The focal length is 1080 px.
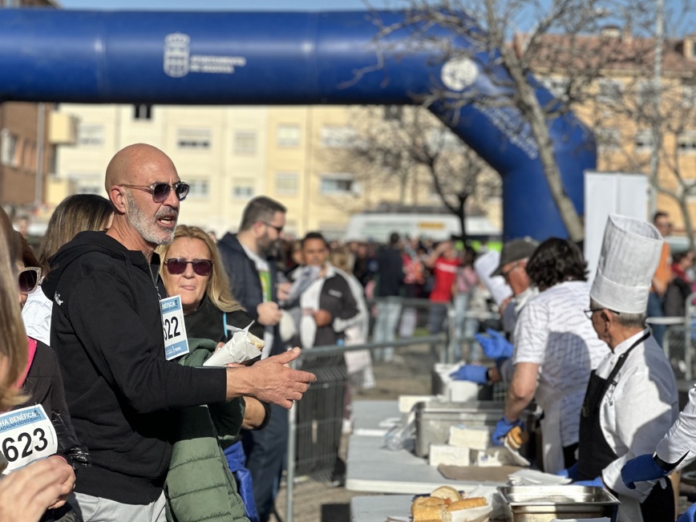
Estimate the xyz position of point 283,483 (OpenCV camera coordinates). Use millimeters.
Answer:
(-527, 1815, 8772)

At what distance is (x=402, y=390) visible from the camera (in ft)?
43.9

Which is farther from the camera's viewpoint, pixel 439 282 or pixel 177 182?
pixel 439 282

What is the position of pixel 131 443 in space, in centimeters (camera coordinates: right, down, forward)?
(-67, 57, 333)

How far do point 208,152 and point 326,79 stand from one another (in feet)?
157

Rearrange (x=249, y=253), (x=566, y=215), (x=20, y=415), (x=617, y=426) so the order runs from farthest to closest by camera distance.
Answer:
(x=566, y=215)
(x=249, y=253)
(x=617, y=426)
(x=20, y=415)

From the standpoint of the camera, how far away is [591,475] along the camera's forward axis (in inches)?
171

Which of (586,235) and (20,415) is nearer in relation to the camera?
(20,415)

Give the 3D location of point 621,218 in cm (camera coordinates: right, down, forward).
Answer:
(116, -18, 467)

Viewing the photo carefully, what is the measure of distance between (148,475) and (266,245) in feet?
14.4

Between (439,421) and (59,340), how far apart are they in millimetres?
2606

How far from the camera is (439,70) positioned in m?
11.2

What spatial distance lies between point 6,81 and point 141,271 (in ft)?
30.4

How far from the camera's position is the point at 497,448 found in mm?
5358

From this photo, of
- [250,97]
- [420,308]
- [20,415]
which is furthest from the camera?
[420,308]

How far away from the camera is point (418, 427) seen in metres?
5.39

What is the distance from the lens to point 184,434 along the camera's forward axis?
3.54 metres

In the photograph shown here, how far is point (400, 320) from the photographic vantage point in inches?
738

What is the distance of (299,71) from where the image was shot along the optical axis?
11.6m

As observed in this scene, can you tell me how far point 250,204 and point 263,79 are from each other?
4.40 meters

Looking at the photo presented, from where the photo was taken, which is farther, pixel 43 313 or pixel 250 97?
pixel 250 97

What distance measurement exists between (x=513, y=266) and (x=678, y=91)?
1163 cm

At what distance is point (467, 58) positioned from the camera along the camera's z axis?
11.1m
